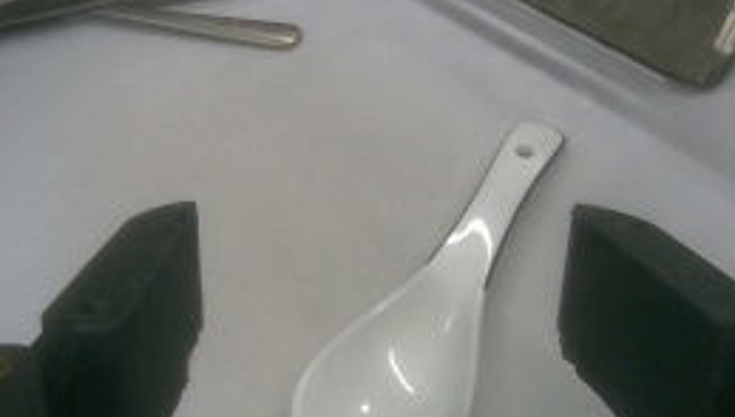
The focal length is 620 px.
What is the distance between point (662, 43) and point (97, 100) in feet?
0.707

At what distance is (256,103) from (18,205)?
0.100 m

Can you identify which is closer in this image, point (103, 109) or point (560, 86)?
point (560, 86)

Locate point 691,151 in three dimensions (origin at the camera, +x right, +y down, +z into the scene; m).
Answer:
(0.105, -0.019, 0.207)

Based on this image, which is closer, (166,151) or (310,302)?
(310,302)

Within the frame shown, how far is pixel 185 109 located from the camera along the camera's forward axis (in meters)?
0.243

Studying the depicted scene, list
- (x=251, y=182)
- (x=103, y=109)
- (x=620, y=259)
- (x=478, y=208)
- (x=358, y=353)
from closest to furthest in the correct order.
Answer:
(x=620, y=259), (x=358, y=353), (x=478, y=208), (x=251, y=182), (x=103, y=109)

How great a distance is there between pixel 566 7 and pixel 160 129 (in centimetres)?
16.1

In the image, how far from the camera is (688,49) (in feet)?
0.680

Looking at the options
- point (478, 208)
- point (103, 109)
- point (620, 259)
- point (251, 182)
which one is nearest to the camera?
point (620, 259)

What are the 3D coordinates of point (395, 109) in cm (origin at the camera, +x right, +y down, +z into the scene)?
(1.0, -3.7, 23.0)

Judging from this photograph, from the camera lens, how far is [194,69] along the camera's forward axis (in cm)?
25.5

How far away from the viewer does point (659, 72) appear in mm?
221

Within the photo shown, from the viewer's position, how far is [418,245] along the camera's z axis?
0.200 meters

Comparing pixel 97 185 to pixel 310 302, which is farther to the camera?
pixel 97 185

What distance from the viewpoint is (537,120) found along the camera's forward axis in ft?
0.724

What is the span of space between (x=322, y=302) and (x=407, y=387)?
4.1 cm

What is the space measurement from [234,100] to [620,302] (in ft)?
0.617

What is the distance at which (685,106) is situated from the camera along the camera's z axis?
217 mm

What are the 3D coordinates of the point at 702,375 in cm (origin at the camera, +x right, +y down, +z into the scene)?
(3.7, 1.9, 7.1)

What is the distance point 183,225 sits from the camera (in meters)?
0.089

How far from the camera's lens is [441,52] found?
243 millimetres
